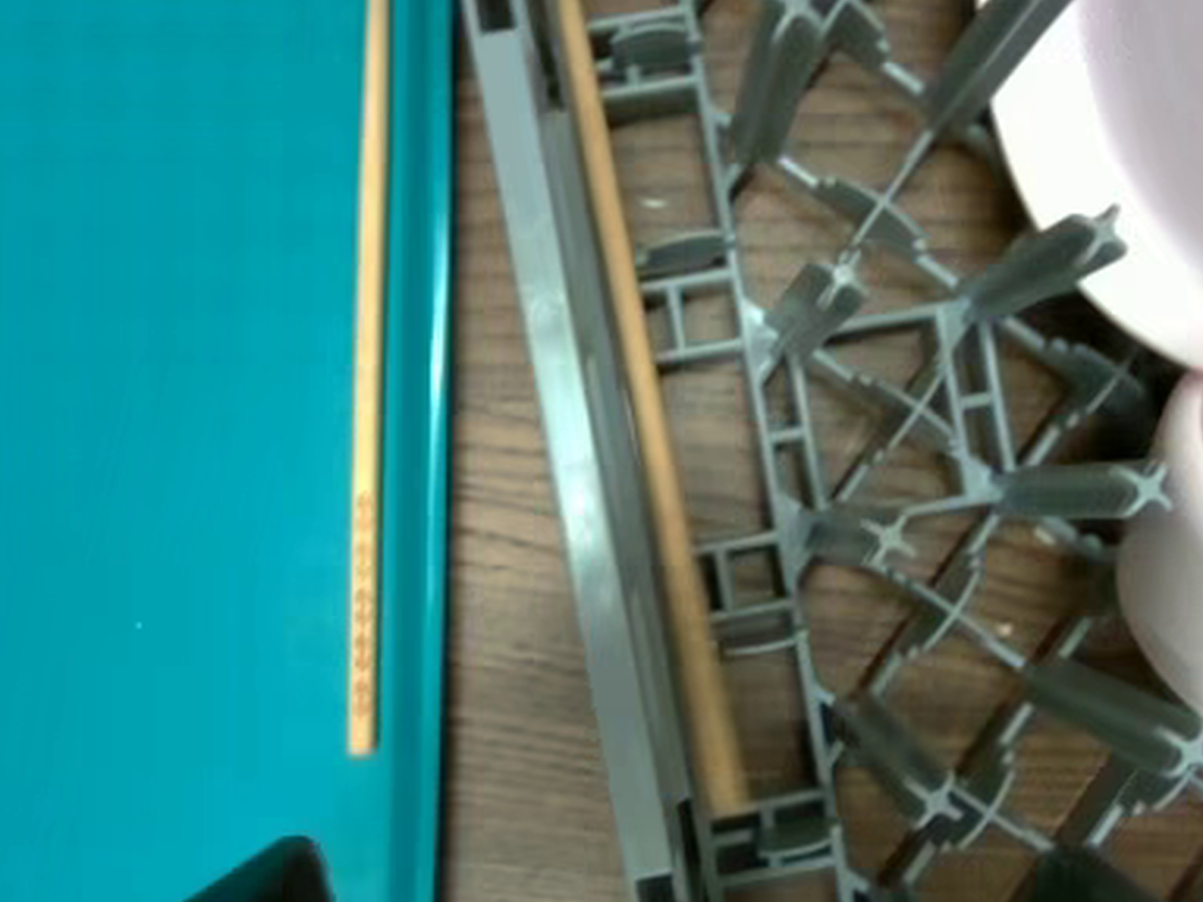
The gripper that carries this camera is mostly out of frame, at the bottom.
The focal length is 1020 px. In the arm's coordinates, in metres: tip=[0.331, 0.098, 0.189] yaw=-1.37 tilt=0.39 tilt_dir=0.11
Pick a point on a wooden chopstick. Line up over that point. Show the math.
Wooden chopstick: pixel (708, 718)
Going straight down, the gripper lands at: (653, 623)
Error right in the picture ≈ 0.013 m
Error up in the picture ≈ -0.021 m
Picture right, in the arm's axes = (cos(yaw), sin(yaw)) = (cos(-1.37), sin(-1.37)) = (0.199, -0.980)
Picture up, in the arm's axes = (-sin(yaw), cos(yaw)) = (0.980, 0.199)
Move = error right * picture right + error up * picture up = 0.013 * (0.199, -0.980) + (-0.021) * (0.980, 0.199) = (-0.018, -0.017) m
New position = tip + move = (0.331, 0.098) + (-0.018, -0.017) = (0.313, 0.081) m
Distance to move = sqrt((-0.018)^2 + (-0.017)^2) = 0.025 m
Already lined up (within 0.02 m)? 0.025 >= 0.02, so no
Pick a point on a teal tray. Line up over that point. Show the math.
Teal tray: pixel (17, 155)
Going straight down, the gripper lands at: (653, 623)
Error right in the picture ≈ -0.181 m
Error up in the picture ≈ 0.131 m
Picture right, in the arm's axes = (cos(yaw), sin(yaw)) = (cos(-1.37), sin(-1.37)) = (0.199, -0.980)
Picture up, in the arm's axes = (-sin(yaw), cos(yaw)) = (0.980, 0.199)
Move = error right * picture right + error up * picture up = -0.181 * (0.199, -0.980) + 0.131 * (0.980, 0.199) = (0.092, 0.203) m
New position = tip + move = (0.331, 0.098) + (0.092, 0.203) = (0.423, 0.301) m
Distance to move = sqrt(0.092^2 + 0.203^2) = 0.223 m
Already lined up (within 0.02 m)? 0.223 >= 0.02, so no
